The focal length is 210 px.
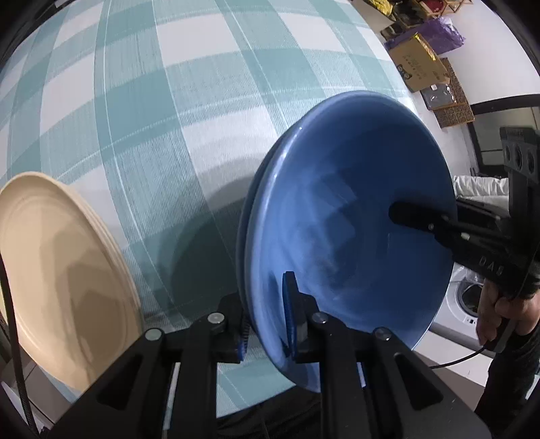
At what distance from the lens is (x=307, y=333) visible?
2.86 inches

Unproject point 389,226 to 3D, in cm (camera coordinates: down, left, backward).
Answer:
(0.2, -10.7, -16.0)

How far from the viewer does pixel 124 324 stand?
0.124 metres

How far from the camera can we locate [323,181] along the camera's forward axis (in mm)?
143

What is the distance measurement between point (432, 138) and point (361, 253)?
0.111m

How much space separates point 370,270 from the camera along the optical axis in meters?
0.164

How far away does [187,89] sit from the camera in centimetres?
14.2

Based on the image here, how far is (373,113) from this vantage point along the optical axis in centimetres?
9.7

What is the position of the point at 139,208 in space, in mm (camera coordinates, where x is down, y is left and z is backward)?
(-12, 100, -139)

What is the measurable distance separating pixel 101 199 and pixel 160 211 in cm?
5.6

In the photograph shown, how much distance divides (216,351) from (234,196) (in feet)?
0.395

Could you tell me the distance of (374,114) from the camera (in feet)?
0.319

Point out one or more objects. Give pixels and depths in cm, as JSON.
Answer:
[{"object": "teal-and-white checked tablecloth", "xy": [209, 111], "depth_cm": 15.0}]

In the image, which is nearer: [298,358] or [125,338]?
[298,358]

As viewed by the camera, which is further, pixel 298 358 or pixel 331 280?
pixel 331 280

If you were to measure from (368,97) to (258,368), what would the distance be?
0.812 feet

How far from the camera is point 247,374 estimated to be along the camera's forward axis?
17.8 cm
